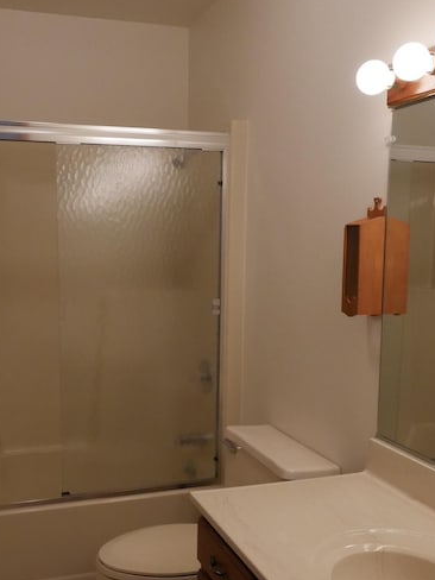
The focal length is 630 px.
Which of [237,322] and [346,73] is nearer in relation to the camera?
[346,73]

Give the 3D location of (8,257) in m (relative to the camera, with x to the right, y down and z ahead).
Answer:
(-0.96, -0.15, 2.89)

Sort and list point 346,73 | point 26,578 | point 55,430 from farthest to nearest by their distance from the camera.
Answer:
point 55,430
point 26,578
point 346,73

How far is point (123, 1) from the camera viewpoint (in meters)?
2.90

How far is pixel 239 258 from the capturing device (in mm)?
2714

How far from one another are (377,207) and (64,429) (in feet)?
5.68

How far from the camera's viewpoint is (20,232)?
113 inches

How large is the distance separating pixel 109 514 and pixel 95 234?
3.98 ft

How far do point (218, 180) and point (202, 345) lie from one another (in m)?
0.73

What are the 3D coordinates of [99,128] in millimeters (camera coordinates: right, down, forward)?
(-483, -651, 2598)

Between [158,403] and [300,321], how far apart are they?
0.97 meters

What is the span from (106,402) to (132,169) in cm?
105

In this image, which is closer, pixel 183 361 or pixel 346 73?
pixel 346 73

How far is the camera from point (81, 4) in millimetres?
2918

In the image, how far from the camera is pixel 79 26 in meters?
3.10

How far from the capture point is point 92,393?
9.35ft

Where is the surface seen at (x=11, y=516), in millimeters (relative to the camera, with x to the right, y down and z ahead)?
(-848, 932, 2514)

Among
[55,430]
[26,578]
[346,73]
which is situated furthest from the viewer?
[55,430]

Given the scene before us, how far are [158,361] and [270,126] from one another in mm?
1157

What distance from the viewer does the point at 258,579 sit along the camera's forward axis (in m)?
1.30

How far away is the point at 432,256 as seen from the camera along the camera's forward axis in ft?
5.49

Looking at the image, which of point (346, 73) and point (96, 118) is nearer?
point (346, 73)

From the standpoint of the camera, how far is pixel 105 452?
2822 mm
